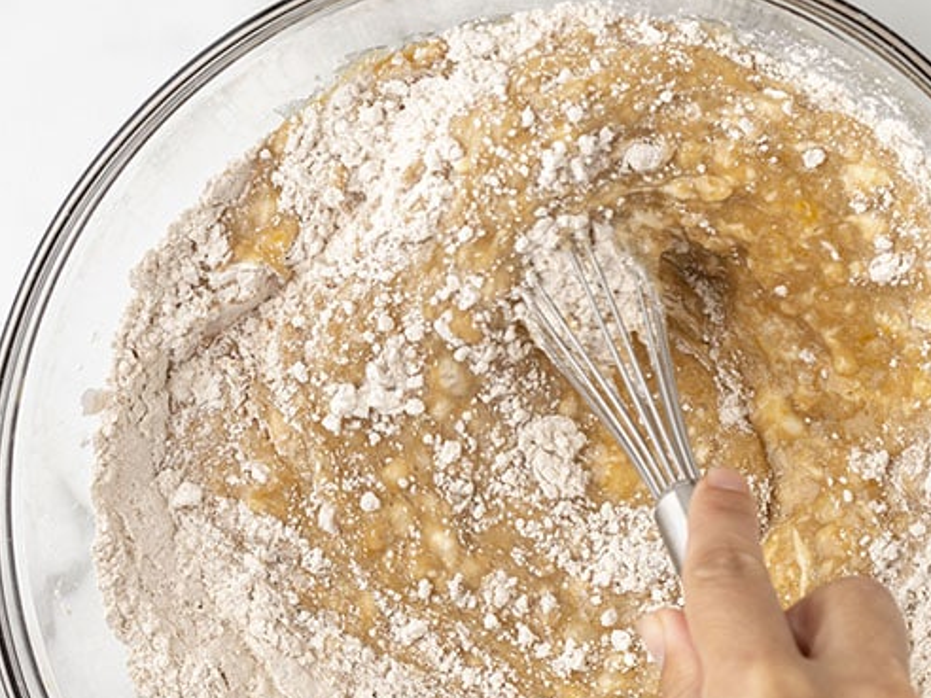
Prompt: How far is the bowl rim seen at <35, 313> from me, looking through this camera? Give it in cm.
Response: 60.1

Prompt: How far are the metal whisk seen at <621, 369> and the bowl rim seen at <35, 313> from each other? Give it in cm.
Response: 14.4

